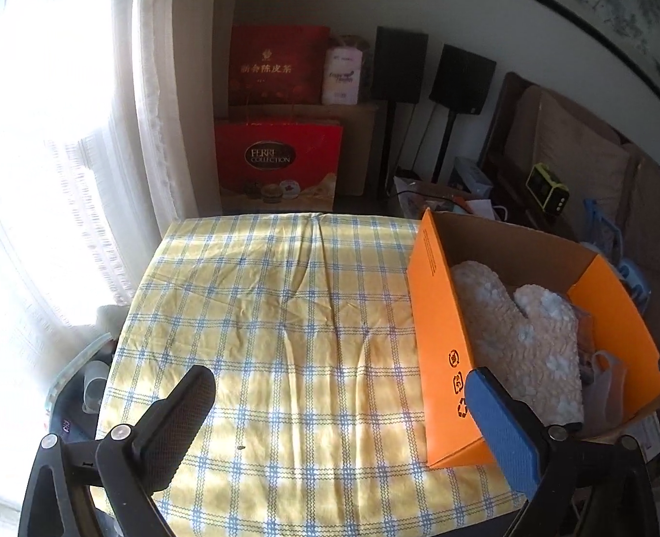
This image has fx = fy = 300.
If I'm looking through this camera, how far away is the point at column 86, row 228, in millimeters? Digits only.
341
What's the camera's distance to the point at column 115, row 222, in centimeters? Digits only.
37.1
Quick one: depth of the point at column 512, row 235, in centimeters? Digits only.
31.6
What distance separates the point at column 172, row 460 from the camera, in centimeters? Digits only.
6.3
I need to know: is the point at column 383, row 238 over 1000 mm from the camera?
No
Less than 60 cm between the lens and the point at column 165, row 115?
Yes
